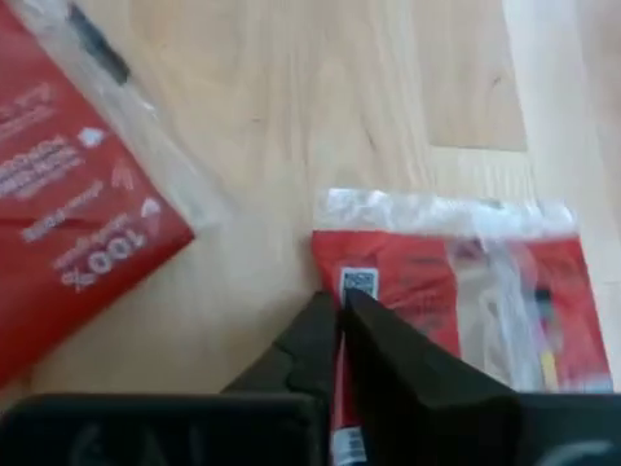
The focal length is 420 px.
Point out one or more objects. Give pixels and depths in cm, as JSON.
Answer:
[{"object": "small code label", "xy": [360, 280], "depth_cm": 11.5}]

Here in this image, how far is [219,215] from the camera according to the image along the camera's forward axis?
0.343ft

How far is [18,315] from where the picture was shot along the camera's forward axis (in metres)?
0.071

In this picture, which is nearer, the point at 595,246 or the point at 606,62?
the point at 595,246

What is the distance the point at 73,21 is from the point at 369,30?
87 mm

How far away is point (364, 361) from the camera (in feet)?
0.268

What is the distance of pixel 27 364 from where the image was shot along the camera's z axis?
0.245ft

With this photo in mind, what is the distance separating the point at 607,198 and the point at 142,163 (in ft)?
0.589

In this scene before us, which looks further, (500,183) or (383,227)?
(500,183)

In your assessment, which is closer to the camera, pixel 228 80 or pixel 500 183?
pixel 228 80

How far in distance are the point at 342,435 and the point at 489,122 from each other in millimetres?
118

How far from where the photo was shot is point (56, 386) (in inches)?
3.28

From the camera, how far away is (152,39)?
0.105m

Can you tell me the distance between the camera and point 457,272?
128 mm

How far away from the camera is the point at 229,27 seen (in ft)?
0.378

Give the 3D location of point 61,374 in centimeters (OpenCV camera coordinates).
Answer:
(-5.2, 2.9, 8.4)

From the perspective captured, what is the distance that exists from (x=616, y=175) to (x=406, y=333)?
157 millimetres

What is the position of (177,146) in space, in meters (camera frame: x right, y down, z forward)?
(-0.033, -0.021, 0.103)
